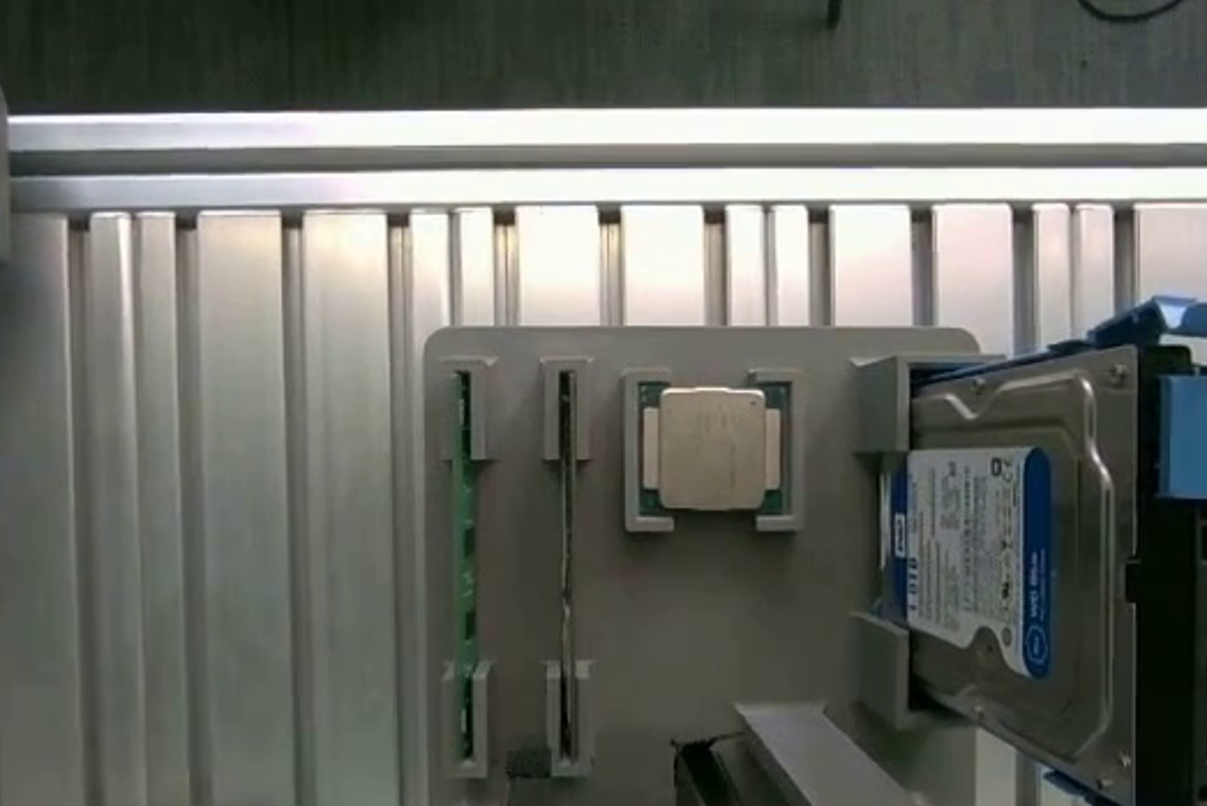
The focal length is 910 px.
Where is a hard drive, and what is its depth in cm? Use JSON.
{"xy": [1055, 587], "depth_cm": 21.9}
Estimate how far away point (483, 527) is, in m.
0.34
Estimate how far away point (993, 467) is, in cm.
24.9
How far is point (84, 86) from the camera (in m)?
1.15
